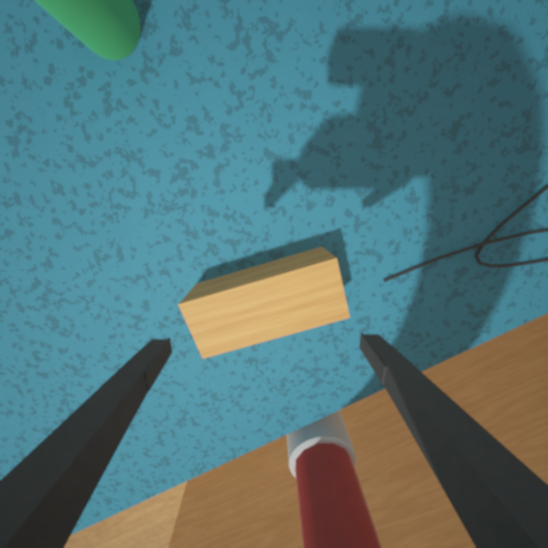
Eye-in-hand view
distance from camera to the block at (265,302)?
approx. 8 inches
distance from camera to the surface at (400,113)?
approx. 9 inches
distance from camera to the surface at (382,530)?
approx. 17 inches
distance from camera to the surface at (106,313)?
approx. 10 inches
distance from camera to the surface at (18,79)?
approx. 8 inches
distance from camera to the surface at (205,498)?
approx. 26 inches
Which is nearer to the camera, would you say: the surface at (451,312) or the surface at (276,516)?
the surface at (451,312)
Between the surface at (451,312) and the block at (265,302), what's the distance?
approx. 9 inches
